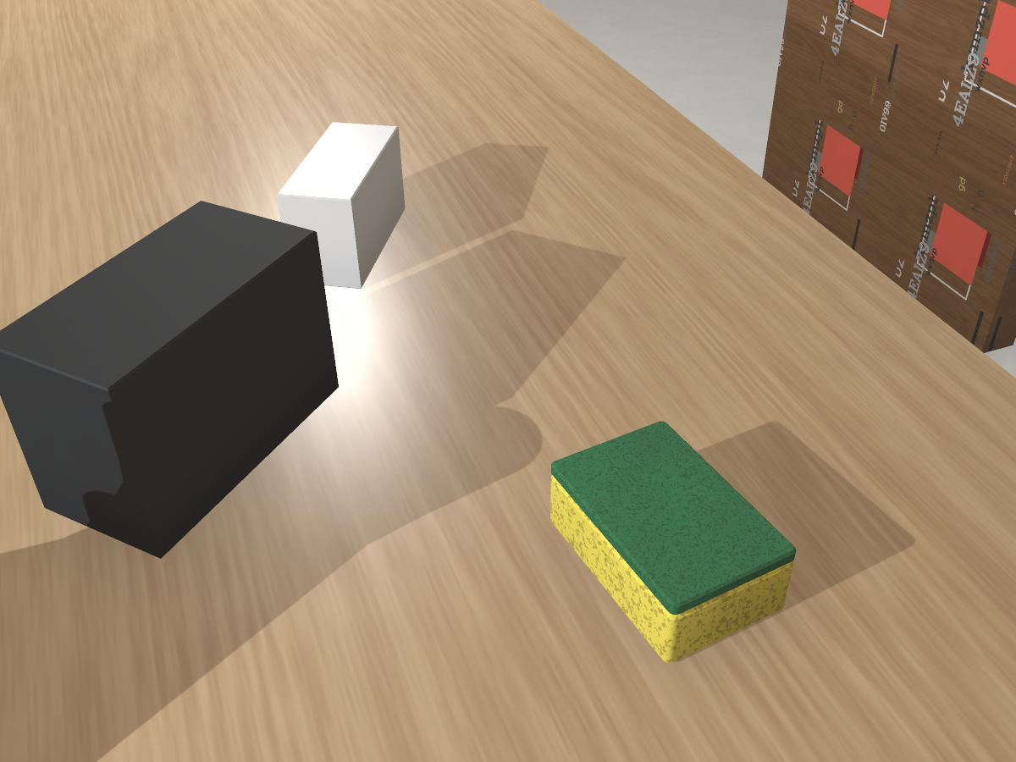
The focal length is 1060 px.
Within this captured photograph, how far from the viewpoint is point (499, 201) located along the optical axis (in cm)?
68.4

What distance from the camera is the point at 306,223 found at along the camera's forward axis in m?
0.58

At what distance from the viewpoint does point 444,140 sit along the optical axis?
75.9cm

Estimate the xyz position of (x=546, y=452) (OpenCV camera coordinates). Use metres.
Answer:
(0.018, 0.033, 0.491)

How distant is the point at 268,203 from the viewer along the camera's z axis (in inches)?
27.05

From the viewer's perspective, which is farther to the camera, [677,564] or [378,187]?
[378,187]

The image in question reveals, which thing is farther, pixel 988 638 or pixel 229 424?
pixel 229 424

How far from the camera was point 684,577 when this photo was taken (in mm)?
384

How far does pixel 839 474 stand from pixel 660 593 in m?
0.14

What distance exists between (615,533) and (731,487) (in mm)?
54

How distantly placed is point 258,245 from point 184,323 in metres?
0.06

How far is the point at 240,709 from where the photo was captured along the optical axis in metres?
0.38

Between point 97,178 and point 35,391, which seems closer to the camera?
point 35,391

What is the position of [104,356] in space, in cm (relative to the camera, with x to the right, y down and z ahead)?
(-15.4, -0.9, 40.2)

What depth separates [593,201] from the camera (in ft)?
2.24

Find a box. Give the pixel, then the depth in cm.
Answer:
[348,198], 57.0 cm

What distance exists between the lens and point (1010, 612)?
41.3 centimetres

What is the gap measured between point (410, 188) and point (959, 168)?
127.6 cm
